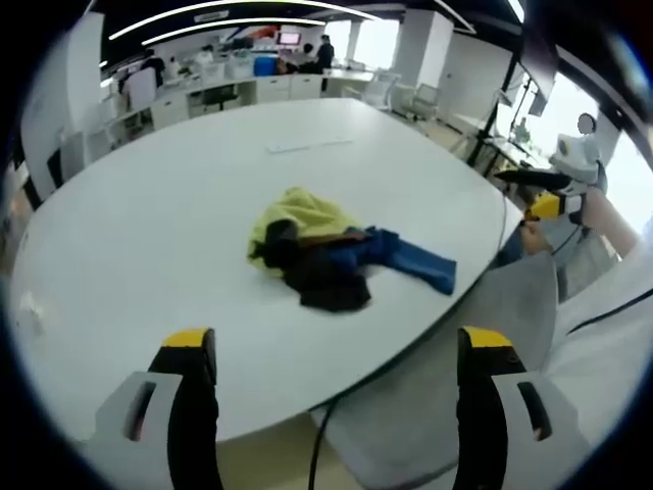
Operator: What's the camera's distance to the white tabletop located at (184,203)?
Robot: Approximately 403 millimeters
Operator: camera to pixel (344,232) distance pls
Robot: Approximately 344 millimeters
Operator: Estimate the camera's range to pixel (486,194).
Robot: Approximately 630 millimeters
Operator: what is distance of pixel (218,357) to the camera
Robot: Approximately 228 millimeters
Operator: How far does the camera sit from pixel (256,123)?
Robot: Approximately 739 millimeters
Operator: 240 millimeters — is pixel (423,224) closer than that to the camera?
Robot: No
